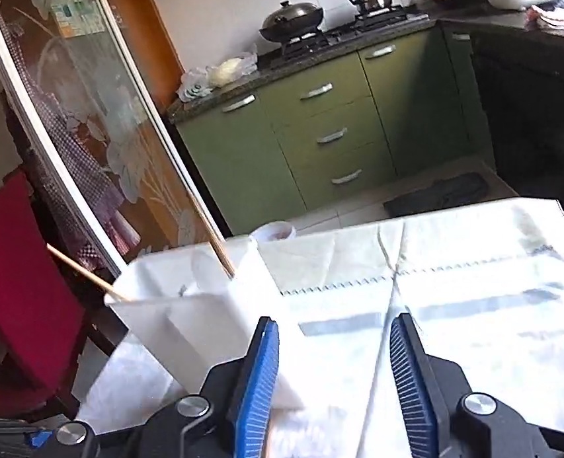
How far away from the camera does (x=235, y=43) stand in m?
2.087

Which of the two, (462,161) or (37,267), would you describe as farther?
(462,161)

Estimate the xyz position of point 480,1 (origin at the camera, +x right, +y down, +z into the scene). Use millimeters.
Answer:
(880, -1059, 1500)

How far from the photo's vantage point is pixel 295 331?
34.5 cm

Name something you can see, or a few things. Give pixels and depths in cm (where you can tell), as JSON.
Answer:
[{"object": "red chair", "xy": [15, 277], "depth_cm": 102.1}, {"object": "glass sliding door", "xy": [67, 112]}, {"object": "holder", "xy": [200, 311], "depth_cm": 28.7}]

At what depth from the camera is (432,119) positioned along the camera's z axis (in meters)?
1.765

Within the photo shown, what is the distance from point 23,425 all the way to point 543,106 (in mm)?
1327

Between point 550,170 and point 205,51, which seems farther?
point 205,51

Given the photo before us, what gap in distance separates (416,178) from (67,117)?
61.93 inches

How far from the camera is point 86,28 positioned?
126.2cm

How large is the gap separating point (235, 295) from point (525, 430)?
228mm

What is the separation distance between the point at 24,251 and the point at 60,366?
37.7 cm

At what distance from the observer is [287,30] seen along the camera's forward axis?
1.733 metres

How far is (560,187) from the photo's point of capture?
106.9 cm

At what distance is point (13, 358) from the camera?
0.947 metres

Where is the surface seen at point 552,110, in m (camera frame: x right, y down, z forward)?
(0.760, -0.345, 0.941)

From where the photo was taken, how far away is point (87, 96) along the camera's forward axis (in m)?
1.181
